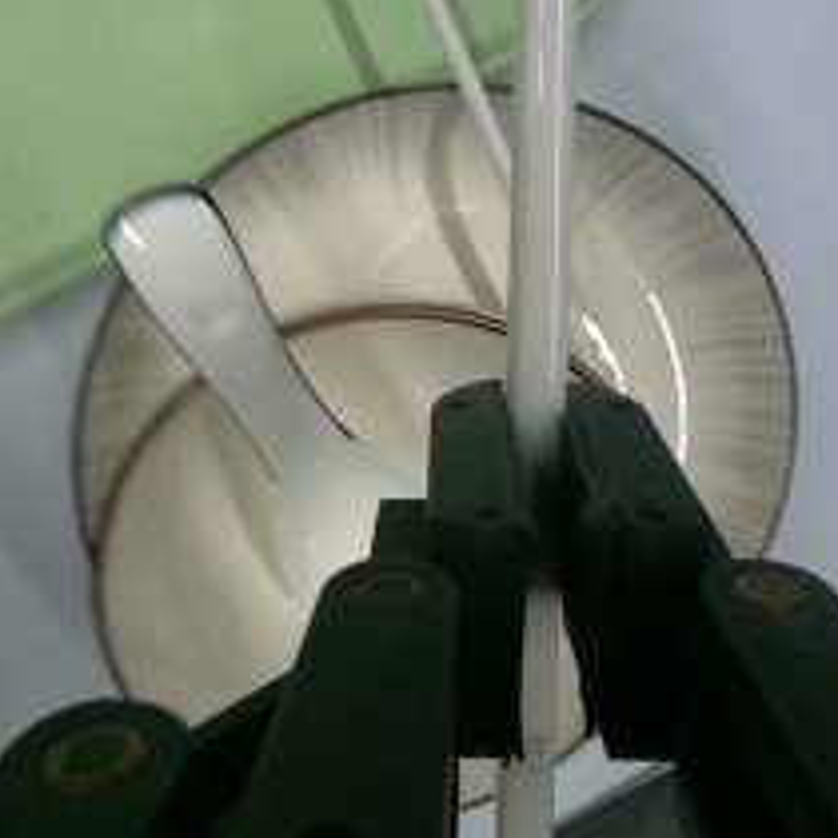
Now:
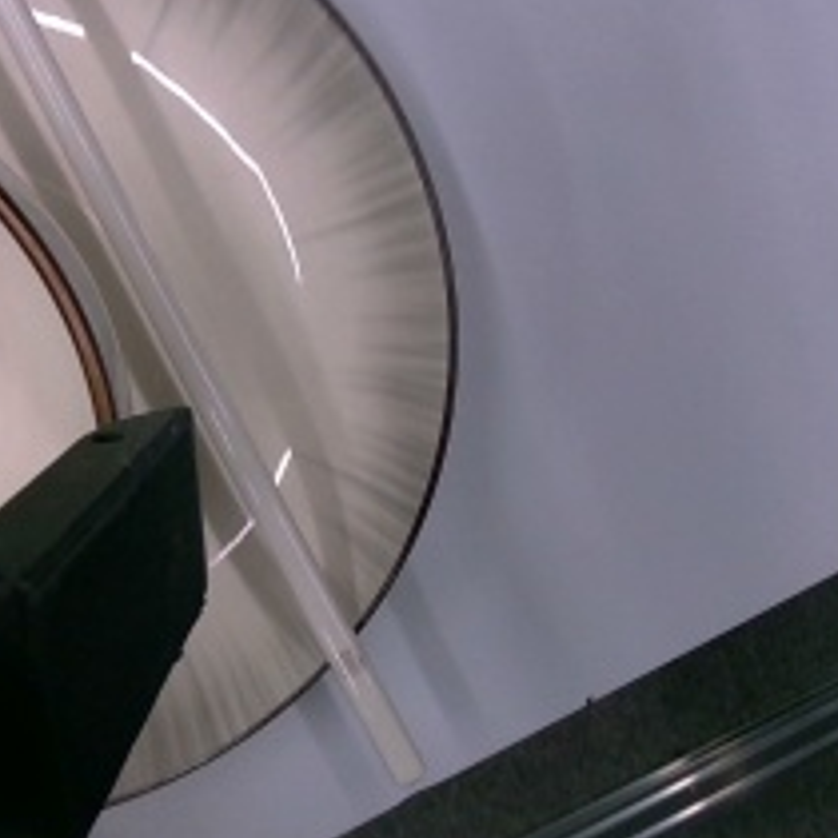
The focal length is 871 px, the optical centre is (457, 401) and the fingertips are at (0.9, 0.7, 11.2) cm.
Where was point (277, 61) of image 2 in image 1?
[672, 239]
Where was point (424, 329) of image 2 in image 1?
[769, 423]
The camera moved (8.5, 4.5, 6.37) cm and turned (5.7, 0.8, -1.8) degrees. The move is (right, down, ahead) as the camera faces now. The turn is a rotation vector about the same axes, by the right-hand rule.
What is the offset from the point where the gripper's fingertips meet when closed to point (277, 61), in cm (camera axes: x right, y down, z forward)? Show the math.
Match in image 1: (672, 239)
Lens distortion: small
Without the rotation = (672, 239) rotated by (-5.7, -0.8, 1.8) degrees = (660, 334)
Parallax in x = 660 − 277 = 383 px
Pixels from centre = 660 − 457 = 203 px
Depth = (focal length × move right − pixels from centre × move ahead) / parallax = (871 × 8.5 − 203 × 6.37) / 383 = (7403.5 − 1293.11) / 383 = 6110.39 / 383 = 16.0 cm
Right of the camera = (x − centre x) × depth / focal length = (277 − 457) × 16.0 / 871 = -3.3 cm
Down from the camera = (y − centre y) × depth / focal length = (61 − 401) × 16.0 / 871 = -6.2 cm
From the fingertips = (right, down, depth) − fingertips = (-3.3, -6.2, 16.0) − (0.9, 0.7, 11.2) = (-4.2, -6.9, 4.8) cm
Is that point where the fingertips would close? no
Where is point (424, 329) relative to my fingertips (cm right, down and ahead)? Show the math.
Match in image 1: (769, 423)
Lens distortion: small
Without the rotation = (769, 423) rotated by (-5.7, -0.8, 1.8) degrees = (756, 520)
Parallax in x = 756 − 424 = 332 px
Pixels from centre = 756 − 457 = 299 px
Depth = (focal length × move right − pixels from centre × move ahead) / parallax = (871 × 8.5 − 299 × 6.37) / 332 = (7403.5 − 1904.63) / 332 = 5498.87 / 332 = 16.6 cm
Right of the camera = (x − centre x) × depth / focal length = (424 − 457) × 16.6 / 871 = -0.6 cm
Down from the camera = (y − centre y) × depth / focal length = (329 − 401) × 16.6 / 871 = -1.4 cm
From the fingertips = (right, down, depth) − fingertips = (-0.6, -1.4, 16.6) − (0.9, 0.7, 11.2) = (-1.5, -2.1, 5.4) cm
Is that point where the fingertips would close? no
